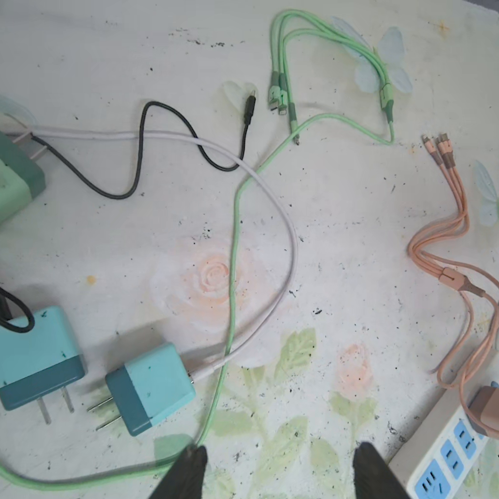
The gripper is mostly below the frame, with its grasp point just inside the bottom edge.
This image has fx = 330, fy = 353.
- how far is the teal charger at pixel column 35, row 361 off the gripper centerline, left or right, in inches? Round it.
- 5 in to the left.
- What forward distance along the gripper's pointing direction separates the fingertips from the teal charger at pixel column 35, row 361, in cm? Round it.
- ~9 cm.
